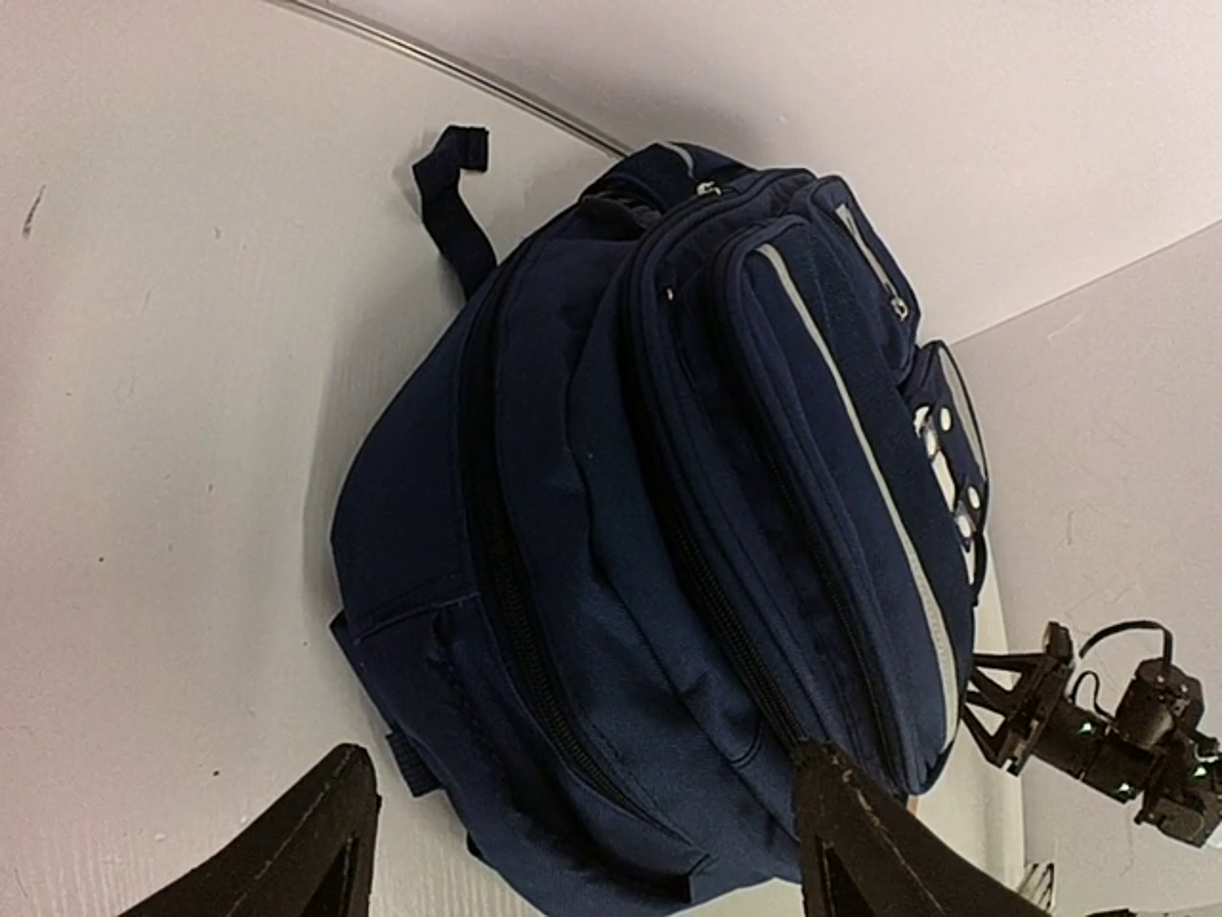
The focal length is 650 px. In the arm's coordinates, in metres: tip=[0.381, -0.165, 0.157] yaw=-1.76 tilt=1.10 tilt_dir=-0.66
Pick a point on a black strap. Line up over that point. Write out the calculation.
Black strap: pixel (461, 151)
Going straight down, the gripper lands at: (308, 746)
Gap right in the image ≈ 0.017 m
Gap up in the image ≈ 0.298 m
Image right, in the arm's axes = (cos(yaw), sin(yaw)) = (cos(-1.76), sin(-1.76)) = (-0.188, -0.982)
Image up, in the arm's axes = (-sin(yaw), cos(yaw)) = (0.982, -0.188)
Move = gap right · image right + gap up · image up = 0.017 · (-0.188, -0.982) + 0.298 · (0.982, -0.188) = (0.289, -0.073) m
New position = tip + move = (0.381, -0.165) + (0.289, -0.073) = (0.670, -0.238) m
Distance to move = √(0.289² + (-0.073)²) = 0.298 m
Already lined up (within 0.02 m)? 0.298 ≥ 0.02, so no
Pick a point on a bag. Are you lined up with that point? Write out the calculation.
Bag: pixel (659, 524)
Going straight down, the gripper lands at: (308, 746)
Gap right in the image ≈ 0.044 m
Gap up in the image ≈ 0.061 m
Image right, in the arm's axes = (cos(yaw), sin(yaw)) = (cos(-1.76), sin(-1.76)) = (-0.188, -0.982)
Image up, in the arm's axes = (-sin(yaw), cos(yaw)) = (0.982, -0.188)
Move = gap right · image right + gap up · image up = 0.044 · (-0.188, -0.982) + 0.061 · (0.982, -0.188) = (0.052, -0.055) m
New position = tip + move = (0.381, -0.165) + (0.052, -0.055) = (0.433, -0.220) m
Distance to move = √(0.052² + (-0.055)²) = 0.076 m
Lined up (within 0.02 m)? 0.076 ≥ 0.02, so no
